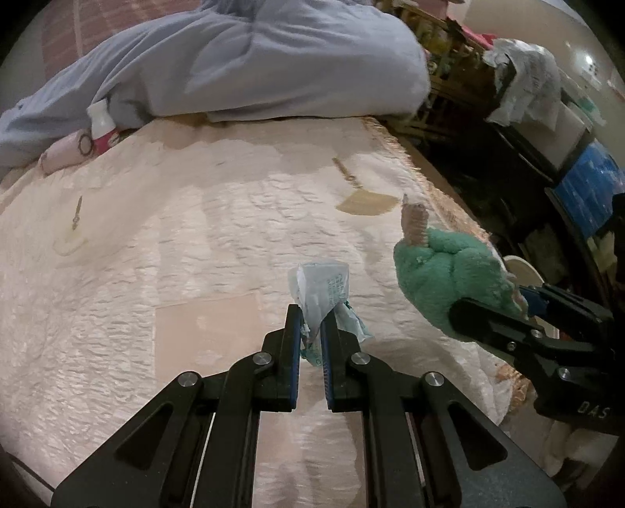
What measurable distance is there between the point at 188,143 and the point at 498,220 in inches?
59.25

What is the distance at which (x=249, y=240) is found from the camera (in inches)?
8.82

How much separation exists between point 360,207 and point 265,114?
7.38 inches

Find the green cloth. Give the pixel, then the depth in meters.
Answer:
[441,274], 0.105 meters

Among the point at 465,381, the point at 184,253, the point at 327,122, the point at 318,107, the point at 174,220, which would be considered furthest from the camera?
the point at 327,122

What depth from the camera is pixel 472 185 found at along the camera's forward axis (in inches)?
43.96

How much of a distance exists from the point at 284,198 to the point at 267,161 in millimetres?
68

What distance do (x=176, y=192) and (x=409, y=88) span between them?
1.176ft

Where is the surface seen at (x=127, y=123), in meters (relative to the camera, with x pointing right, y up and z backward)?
(-0.315, 0.230, -0.281)

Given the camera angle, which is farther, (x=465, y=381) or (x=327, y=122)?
(x=327, y=122)

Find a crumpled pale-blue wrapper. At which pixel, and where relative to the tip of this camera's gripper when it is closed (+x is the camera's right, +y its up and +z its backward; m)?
[324,289], offset (0.007, 0.020, 0.030)

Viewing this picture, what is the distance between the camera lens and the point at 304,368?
0.508 feet

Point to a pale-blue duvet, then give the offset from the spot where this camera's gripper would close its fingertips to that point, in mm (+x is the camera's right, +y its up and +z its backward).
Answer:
(253, 63), offset (-66, 263, -82)

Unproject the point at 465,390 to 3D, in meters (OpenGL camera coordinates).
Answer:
(0.127, -0.110, -0.142)

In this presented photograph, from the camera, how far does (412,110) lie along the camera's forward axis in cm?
32.3

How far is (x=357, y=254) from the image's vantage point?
0.22 metres

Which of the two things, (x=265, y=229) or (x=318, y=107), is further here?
(x=318, y=107)

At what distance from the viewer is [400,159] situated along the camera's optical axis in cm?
29.2

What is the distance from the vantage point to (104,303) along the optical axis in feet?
0.54

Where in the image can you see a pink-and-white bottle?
(103,125)

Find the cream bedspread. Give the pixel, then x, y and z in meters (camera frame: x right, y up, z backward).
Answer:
[196,241], at (-0.111, 0.014, -0.219)

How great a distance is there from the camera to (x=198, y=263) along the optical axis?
0.674 ft
